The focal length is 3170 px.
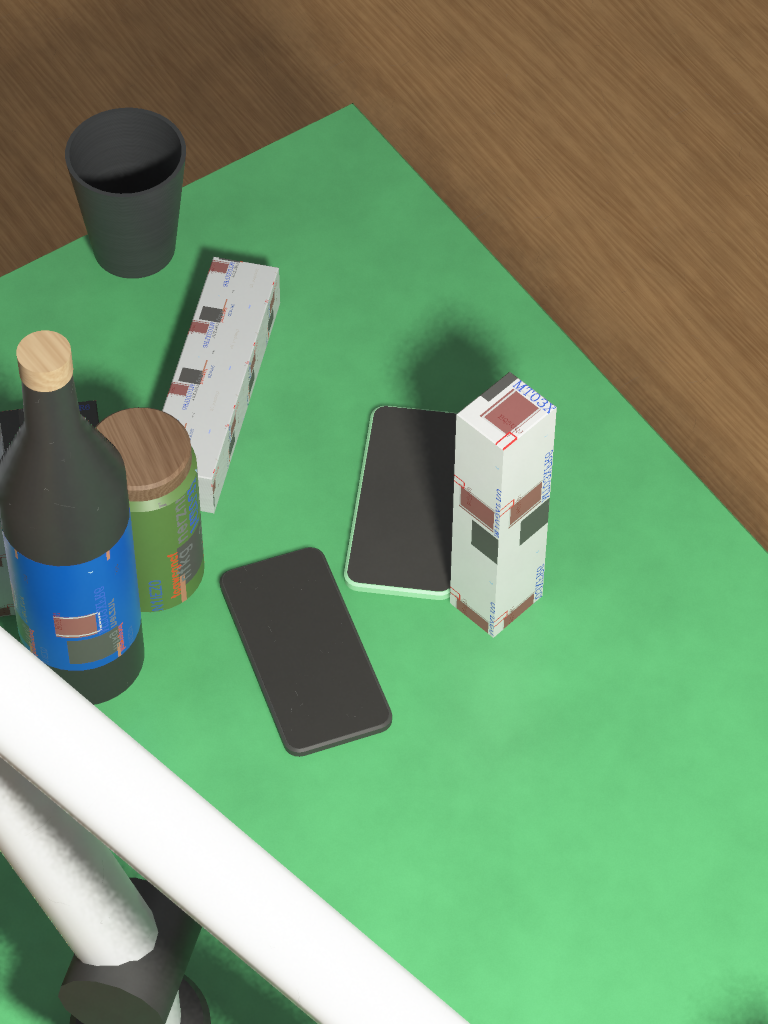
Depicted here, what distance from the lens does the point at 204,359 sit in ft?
6.823

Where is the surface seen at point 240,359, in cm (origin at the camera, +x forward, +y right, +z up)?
(208.0, -9.4, 10.0)

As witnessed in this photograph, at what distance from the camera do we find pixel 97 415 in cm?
205.3

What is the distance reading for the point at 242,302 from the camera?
83.01 inches

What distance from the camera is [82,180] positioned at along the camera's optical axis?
2094 mm

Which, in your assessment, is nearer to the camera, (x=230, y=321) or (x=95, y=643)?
(x=95, y=643)

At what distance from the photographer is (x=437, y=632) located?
78.67 inches

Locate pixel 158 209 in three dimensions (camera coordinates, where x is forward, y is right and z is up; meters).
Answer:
(2.110, -0.150, 0.201)

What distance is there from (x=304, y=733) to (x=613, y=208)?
5.204 ft

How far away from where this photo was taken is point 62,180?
3453 mm

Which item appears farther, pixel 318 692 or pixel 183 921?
pixel 318 692

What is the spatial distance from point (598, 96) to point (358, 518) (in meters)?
1.581

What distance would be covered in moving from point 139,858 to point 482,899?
42.4 centimetres

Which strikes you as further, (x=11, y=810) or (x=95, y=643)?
(x=95, y=643)

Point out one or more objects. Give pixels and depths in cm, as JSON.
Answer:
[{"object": "phone", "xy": [305, 652], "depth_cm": 197.9}, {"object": "box", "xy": [222, 365], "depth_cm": 207.7}]

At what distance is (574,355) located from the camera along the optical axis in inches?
83.91

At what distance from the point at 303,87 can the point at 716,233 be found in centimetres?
49.6

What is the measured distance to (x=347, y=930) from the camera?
59.92 inches
